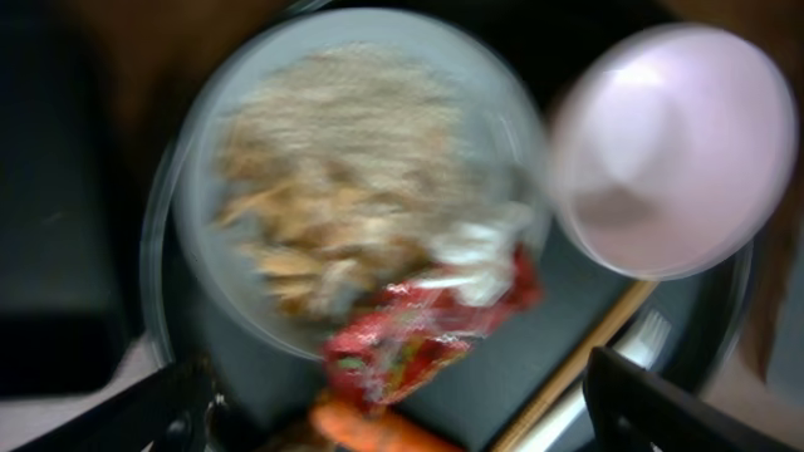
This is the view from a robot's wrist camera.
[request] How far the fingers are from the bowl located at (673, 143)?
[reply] 235 millimetres
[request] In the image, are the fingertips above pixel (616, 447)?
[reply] yes
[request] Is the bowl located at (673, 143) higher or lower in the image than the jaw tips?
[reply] higher
